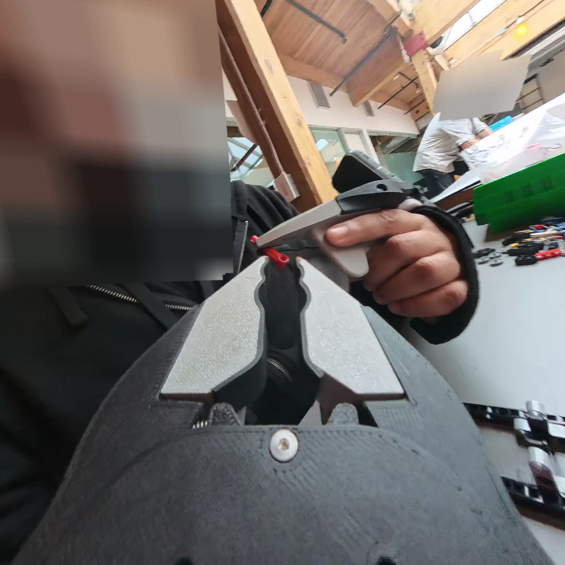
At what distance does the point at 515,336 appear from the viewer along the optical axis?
21.8 cm

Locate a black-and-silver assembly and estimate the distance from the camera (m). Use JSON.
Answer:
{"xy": [535, 443], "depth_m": 0.120}

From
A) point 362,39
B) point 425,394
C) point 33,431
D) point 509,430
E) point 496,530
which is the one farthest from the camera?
point 362,39

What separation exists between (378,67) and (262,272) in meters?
6.035

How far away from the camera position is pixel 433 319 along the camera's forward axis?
0.184 meters

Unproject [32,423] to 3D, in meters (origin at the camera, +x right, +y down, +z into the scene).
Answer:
(-0.216, 0.122, 0.205)

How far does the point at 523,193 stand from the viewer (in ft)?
1.383

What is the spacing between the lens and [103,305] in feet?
0.788

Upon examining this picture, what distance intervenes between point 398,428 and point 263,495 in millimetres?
34

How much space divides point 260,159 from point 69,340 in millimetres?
4539

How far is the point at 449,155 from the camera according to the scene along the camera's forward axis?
2.525 meters

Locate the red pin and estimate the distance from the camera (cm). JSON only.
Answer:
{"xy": [276, 259], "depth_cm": 16.4}

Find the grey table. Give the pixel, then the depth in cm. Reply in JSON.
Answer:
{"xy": [504, 351], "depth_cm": 20.7}

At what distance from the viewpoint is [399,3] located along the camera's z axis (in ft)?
11.383

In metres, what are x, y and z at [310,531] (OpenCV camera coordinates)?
(0.005, 0.041, 0.039)

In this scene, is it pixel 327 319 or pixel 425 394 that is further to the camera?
pixel 327 319

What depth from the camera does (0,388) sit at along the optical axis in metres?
0.200

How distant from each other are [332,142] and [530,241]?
488.1cm

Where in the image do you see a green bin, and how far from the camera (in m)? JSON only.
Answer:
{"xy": [519, 195], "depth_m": 0.425}

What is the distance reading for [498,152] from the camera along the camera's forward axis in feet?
1.662

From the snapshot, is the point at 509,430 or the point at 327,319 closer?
the point at 327,319
